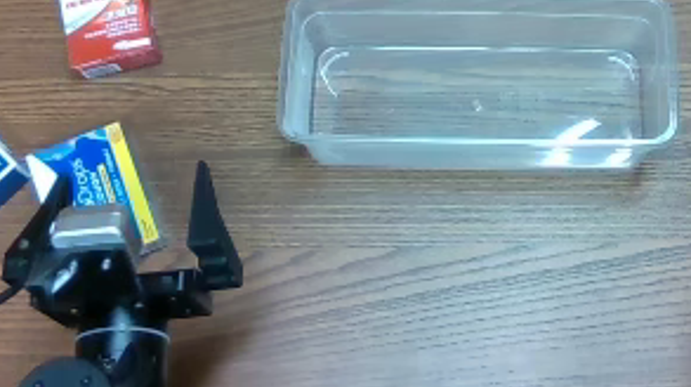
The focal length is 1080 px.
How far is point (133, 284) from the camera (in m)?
0.687
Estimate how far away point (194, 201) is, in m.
0.722
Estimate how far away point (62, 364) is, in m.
0.599
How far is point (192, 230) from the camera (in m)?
0.703
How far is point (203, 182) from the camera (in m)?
0.738
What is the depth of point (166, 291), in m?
0.689
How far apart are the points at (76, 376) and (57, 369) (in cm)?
1.2
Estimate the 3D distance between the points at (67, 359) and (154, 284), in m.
0.093
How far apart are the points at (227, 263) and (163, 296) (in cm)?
4.6
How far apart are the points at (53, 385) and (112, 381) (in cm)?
3.2
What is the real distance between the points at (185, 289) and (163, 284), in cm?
1.4
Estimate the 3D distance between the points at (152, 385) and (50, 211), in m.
0.143
